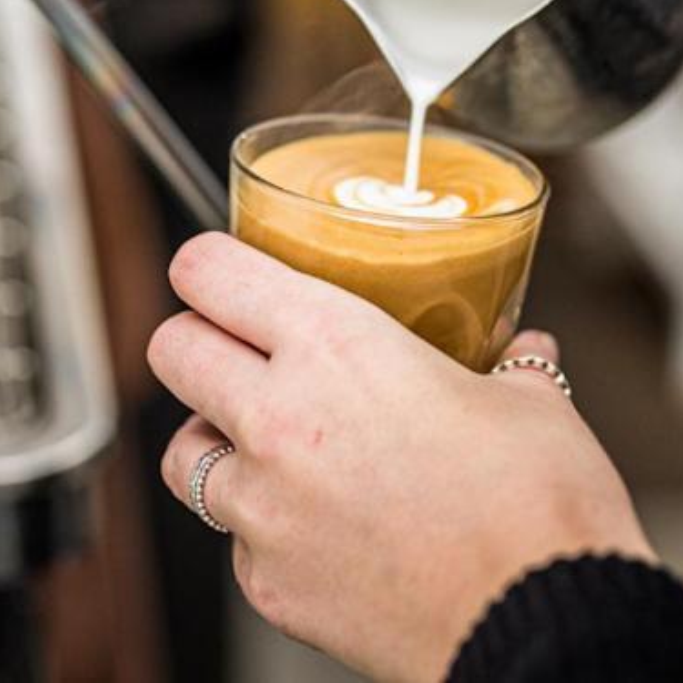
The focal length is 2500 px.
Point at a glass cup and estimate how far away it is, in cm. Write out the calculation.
Location: (397, 248)
Edge pixels: (230, 168), (521, 295)
Size in the image = √((521 − 230)² + (295 − 168)²) = 318 px
Actual size ≈ 8.4 cm
Depth = focal length × actual size / size in the image = 2500 × 8.4 / 318 = 66.0 cm
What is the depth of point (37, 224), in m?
0.990
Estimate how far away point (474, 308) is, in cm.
66.9
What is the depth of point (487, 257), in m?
0.663
